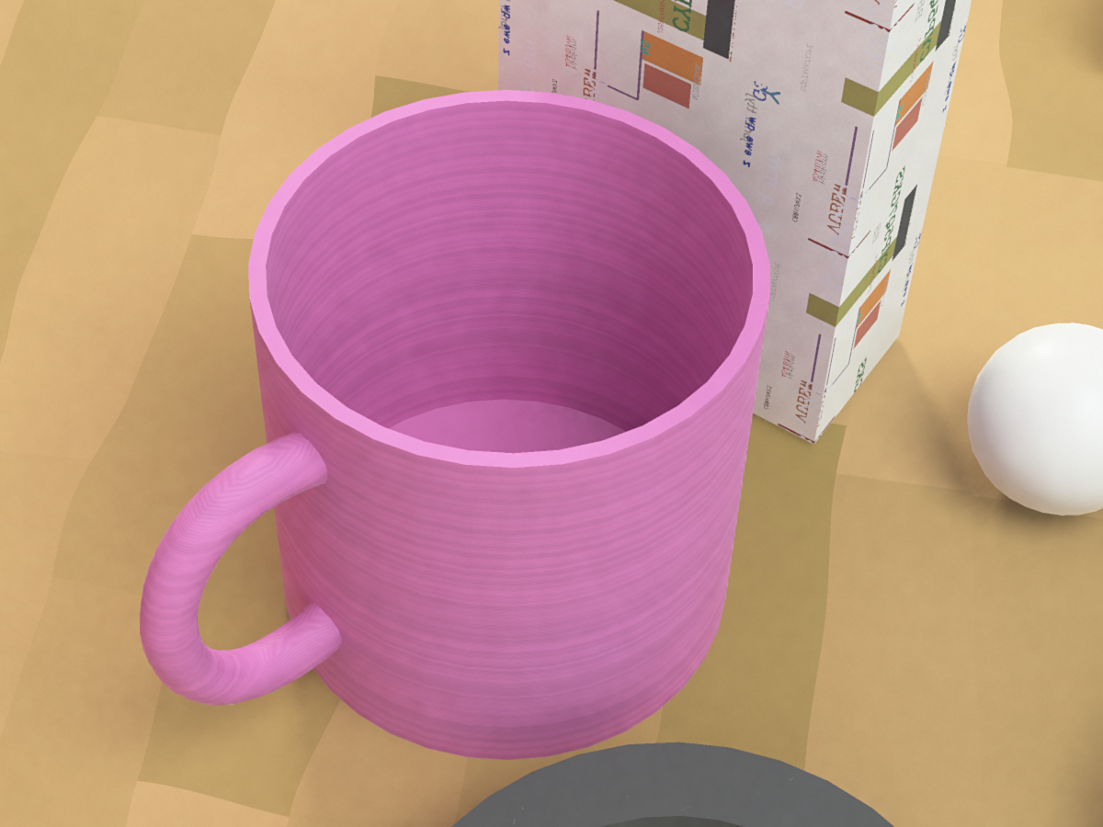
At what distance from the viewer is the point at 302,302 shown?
414mm

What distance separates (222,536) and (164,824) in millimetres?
76

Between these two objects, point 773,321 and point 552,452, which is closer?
point 552,452

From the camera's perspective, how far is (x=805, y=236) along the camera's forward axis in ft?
1.420

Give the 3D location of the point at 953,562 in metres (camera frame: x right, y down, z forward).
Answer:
(0.083, 0.031, 0.455)

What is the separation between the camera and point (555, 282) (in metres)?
0.446

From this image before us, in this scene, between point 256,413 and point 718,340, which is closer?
point 718,340

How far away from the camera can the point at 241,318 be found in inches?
19.47

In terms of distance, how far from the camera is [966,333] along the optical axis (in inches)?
19.57

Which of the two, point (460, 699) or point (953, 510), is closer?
point (460, 699)

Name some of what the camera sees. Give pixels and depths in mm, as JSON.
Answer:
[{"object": "mug", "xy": [487, 342], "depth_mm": 461}]

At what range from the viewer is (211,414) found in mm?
476

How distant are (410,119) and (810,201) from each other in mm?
80

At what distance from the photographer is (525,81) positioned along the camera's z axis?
1.480ft

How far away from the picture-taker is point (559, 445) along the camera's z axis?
468mm

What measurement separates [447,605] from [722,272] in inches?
3.19

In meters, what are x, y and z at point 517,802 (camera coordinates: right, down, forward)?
(-0.006, 0.069, 0.389)

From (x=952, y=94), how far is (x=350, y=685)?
0.756 feet
